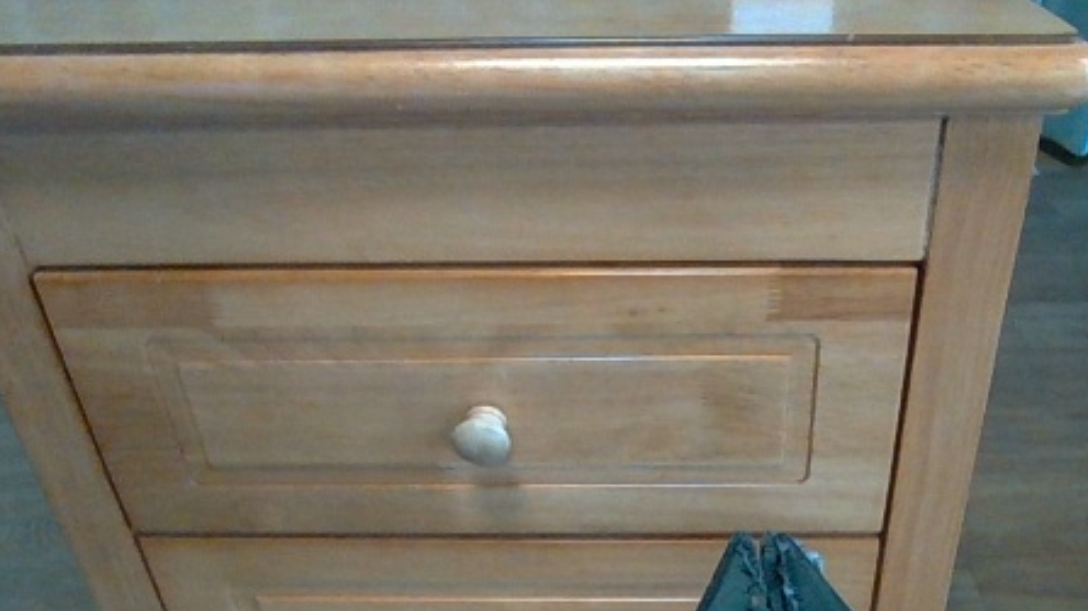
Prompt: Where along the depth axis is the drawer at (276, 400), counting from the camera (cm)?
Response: 42.9 cm or so.

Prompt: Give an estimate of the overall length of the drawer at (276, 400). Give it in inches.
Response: Approximately 14.3 in.

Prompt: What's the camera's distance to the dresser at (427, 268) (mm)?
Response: 398 mm, roughly.

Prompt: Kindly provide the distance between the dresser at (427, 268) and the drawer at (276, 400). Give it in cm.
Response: My estimate is 9.9 cm.

